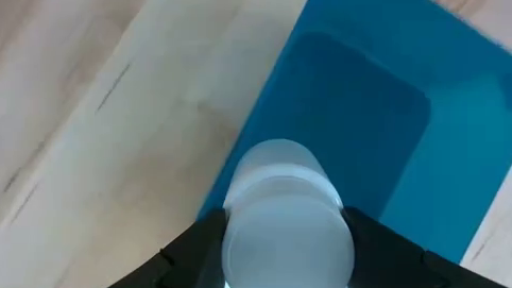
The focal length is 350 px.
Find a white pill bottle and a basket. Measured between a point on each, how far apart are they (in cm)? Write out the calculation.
White pill bottle: at (285, 239), depth ≈ 8.8 cm
Basket: at (398, 148), depth ≈ 22.6 cm
Offset across the image ≈ 9.1 cm
Depth offset = 22.6 - 8.8 = 13.8 cm
Distance = sqrt(offset across the image^2 + depth offset^2) = sqrt(9.1^2 + 13.8^2) = 16.5 cm
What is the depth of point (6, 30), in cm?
18.7
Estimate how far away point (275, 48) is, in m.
0.210
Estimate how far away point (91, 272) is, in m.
0.206
